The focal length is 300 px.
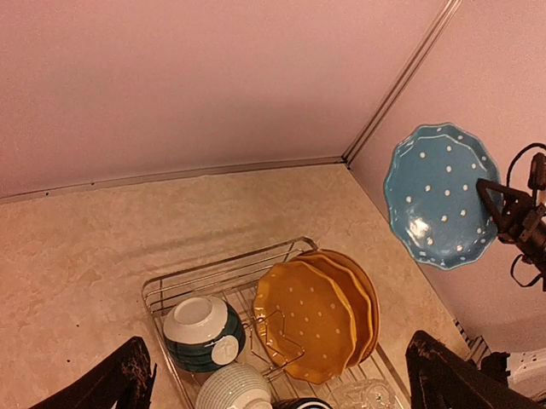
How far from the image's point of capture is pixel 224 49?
485mm

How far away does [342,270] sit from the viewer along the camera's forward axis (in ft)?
1.332

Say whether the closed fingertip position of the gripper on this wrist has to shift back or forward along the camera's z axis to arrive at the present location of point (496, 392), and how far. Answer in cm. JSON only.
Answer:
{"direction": "back", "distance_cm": 4.4}

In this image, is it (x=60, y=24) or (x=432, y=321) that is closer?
(x=60, y=24)

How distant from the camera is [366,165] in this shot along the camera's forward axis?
0.973 m

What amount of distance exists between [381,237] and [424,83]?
0.464 m

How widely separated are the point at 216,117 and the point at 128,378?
590 mm

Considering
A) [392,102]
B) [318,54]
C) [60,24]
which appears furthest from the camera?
[392,102]

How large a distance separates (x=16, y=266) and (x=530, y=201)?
797mm

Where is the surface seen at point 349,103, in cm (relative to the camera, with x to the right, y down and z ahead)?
(21.0, -28.3, 79.1)

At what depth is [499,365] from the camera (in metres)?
0.451

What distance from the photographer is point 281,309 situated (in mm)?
458

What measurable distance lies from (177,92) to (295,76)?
262 mm

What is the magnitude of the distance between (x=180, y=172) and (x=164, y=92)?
0.219 meters

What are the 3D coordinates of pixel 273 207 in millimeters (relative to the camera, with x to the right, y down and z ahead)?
(-1, 5, 707)

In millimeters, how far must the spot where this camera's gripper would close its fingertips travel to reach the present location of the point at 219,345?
279

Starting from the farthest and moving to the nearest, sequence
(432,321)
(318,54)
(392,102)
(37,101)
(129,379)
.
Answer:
(392,102)
(432,321)
(318,54)
(37,101)
(129,379)

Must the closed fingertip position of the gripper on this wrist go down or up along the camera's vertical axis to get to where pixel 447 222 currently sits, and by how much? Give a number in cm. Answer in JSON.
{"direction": "up", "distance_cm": 2.7}

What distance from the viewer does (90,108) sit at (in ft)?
1.429

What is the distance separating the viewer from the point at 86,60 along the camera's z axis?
36.5cm

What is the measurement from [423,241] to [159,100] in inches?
19.36

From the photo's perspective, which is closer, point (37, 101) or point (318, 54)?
point (37, 101)

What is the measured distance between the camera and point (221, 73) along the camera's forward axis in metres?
0.525

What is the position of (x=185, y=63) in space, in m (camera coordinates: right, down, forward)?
(-0.153, -0.246, 0.469)

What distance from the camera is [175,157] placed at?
642 mm

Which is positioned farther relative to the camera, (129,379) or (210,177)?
(210,177)

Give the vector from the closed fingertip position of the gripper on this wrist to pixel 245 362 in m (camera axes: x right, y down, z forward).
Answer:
(-0.048, 0.209, 0.355)
